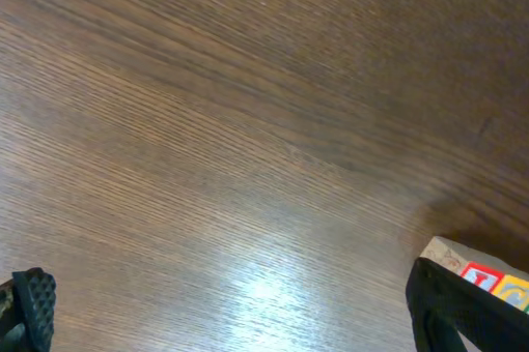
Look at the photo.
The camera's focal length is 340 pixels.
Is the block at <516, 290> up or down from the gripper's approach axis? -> down
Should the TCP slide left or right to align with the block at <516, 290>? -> right
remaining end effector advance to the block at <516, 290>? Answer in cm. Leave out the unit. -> 8.5
